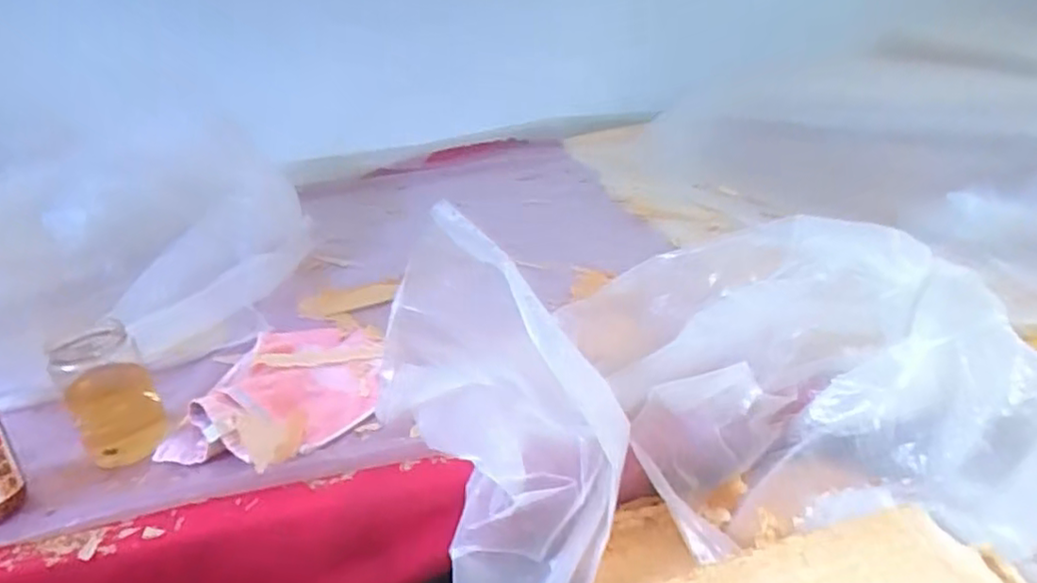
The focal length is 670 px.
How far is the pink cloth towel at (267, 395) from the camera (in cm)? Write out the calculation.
Edges: (152, 459), (378, 338)
True size ≈ 28.7 cm
Apparent size = √((378 − 152)² + (459 − 338)²) = 256 px
Depth = focal length × true size / apparent size = 670 × 28.7 / 256 = 75.1 cm
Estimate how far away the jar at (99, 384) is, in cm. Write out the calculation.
Edges: (80, 333), (140, 461)
True size ≈ 14.2 cm
Apparent size = √((140 − 80)² + (461 − 333)²) = 141 px
Depth = focal length × true size / apparent size = 670 × 14.2 / 141 = 67.5 cm
